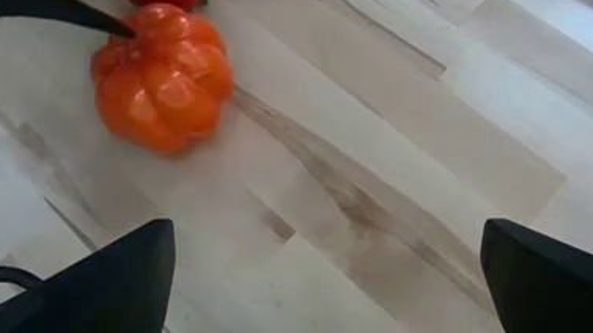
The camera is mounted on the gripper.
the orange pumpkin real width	7 cm
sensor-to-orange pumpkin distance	27 cm
